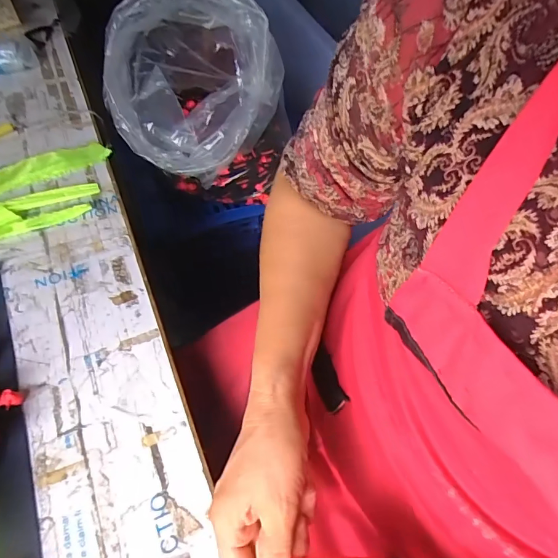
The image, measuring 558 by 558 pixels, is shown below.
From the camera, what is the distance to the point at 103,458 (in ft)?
1.103

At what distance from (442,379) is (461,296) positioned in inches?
1.93

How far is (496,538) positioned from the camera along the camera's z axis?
0.258 m

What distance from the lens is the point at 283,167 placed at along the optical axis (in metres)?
0.369

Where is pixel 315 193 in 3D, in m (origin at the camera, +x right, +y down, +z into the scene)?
(0.031, -0.073, 0.347)

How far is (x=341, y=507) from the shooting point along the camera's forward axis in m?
0.371

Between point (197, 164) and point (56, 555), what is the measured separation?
451 mm

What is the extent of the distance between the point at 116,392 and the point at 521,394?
319 mm

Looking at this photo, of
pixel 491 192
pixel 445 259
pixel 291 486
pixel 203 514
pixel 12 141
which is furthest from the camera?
pixel 12 141

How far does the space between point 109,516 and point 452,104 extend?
0.361 m

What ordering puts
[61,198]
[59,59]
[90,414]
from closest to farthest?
[90,414] → [61,198] → [59,59]

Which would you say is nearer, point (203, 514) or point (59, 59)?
point (203, 514)

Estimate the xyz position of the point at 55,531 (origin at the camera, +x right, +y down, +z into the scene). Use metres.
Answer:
(-0.168, 0.190, 0.308)

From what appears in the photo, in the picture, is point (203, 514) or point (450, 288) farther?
point (203, 514)

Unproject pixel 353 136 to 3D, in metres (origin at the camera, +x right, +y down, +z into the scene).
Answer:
(0.048, -0.092, 0.261)

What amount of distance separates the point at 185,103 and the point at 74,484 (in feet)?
1.973

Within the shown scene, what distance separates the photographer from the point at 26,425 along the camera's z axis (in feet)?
1.141

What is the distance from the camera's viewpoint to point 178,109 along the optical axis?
0.567 meters

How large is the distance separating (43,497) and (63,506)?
0.059 ft

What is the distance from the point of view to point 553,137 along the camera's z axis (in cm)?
16.0

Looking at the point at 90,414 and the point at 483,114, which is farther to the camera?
the point at 90,414

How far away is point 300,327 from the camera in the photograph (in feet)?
1.060

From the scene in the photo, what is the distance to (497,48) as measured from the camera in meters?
0.164
